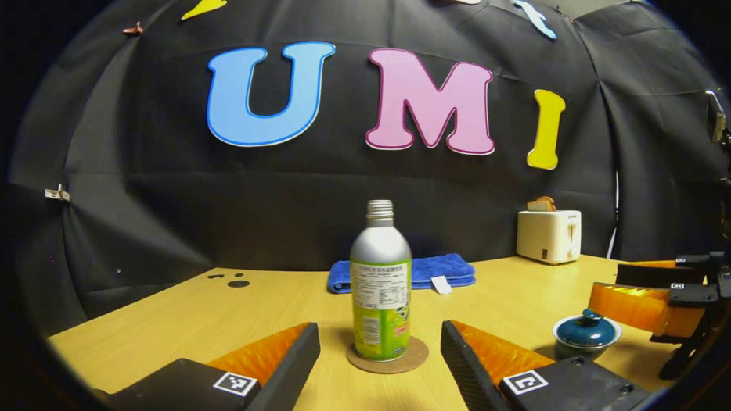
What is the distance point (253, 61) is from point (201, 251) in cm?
58.1

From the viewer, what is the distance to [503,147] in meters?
0.605

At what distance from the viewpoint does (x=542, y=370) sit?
0.060 meters

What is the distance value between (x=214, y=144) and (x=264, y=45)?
12.93 inches

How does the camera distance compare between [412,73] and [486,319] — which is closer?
[486,319]

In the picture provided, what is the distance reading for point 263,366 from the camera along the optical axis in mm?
87

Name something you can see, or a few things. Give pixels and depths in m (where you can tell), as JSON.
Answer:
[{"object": "wooden table", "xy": [270, 300], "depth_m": 0.417}, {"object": "green label", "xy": [380, 287], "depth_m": 0.224}, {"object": "white toaster", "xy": [549, 235], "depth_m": 0.525}, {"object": "round brown coaster", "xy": [412, 359], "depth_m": 0.226}, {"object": "folded blue towel", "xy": [419, 271], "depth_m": 0.537}, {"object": "teacup", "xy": [586, 336]}]

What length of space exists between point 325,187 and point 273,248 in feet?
0.722

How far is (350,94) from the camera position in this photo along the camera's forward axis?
1.773ft

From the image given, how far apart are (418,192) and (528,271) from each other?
1.204 ft

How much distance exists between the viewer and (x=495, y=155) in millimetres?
605

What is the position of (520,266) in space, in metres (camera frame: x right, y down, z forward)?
(0.410, 0.185, 0.551)

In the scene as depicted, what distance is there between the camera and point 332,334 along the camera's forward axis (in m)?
0.303

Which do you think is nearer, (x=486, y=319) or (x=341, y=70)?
(x=486, y=319)

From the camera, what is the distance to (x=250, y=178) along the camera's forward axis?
551 millimetres

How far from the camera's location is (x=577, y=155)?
588mm

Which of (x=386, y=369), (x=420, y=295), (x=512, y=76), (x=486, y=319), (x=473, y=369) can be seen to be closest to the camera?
(x=473, y=369)

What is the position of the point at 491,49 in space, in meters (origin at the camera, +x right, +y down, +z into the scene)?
(0.382, -0.561, 0.564)
